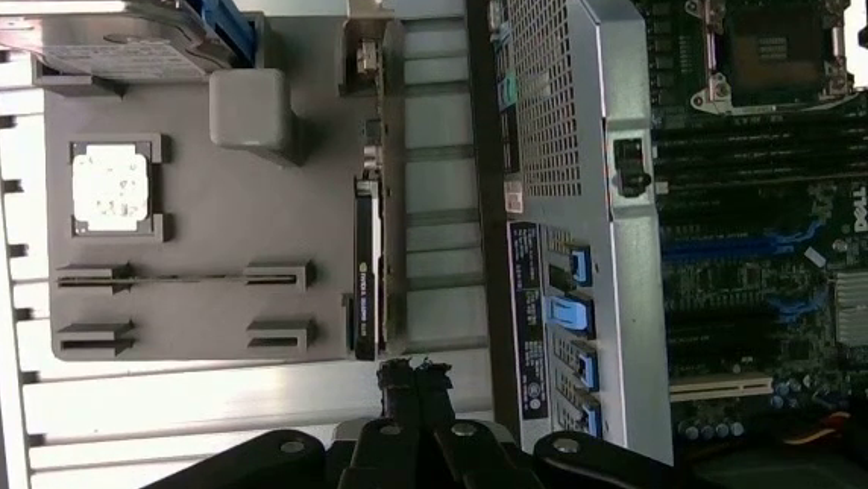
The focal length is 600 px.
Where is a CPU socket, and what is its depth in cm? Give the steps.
Pixel: (771, 38)
Endpoints: (705, 53), (843, 46)
Size in pixels = √((843 − 705)² + (53 − 46)²) = 138 px
Actual size ≈ 8.1 cm
Distance = focal length × actual size / size in pixels = 600 × 8.1 / 138 = 35.2 cm
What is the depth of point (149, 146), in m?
0.350
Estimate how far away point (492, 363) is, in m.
0.360
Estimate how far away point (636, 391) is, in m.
0.205
